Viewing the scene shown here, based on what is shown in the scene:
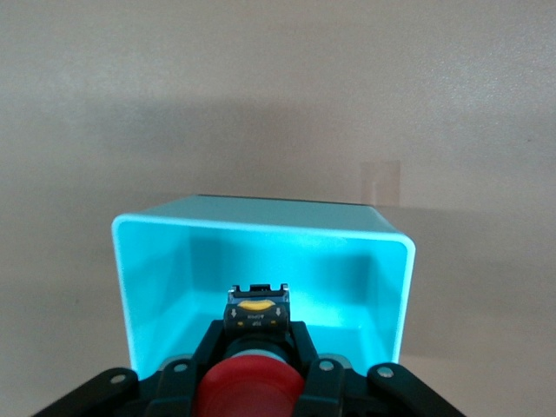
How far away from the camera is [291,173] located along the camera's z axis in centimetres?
21.7

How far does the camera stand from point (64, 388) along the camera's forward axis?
0.993 ft

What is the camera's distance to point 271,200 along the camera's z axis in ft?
0.733

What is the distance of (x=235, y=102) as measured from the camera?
20.9 centimetres

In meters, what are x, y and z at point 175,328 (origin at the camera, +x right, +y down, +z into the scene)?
(-0.072, 0.081, 0.232)

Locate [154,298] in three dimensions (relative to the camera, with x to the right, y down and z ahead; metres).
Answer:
(-0.076, 0.052, 0.203)

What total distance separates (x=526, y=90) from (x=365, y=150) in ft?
0.303

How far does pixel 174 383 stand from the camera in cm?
10.7

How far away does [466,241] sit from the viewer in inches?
8.43

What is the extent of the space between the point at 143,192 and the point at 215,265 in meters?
0.072

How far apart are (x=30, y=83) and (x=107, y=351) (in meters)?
0.214

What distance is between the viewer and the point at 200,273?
0.247 m

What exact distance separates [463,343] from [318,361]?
0.170 m

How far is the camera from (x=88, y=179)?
239 mm

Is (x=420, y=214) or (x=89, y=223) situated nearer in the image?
(x=420, y=214)

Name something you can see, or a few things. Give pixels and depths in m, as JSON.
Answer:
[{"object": "red button", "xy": [247, 387], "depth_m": 0.109}]

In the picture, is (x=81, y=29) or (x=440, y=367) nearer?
(x=81, y=29)
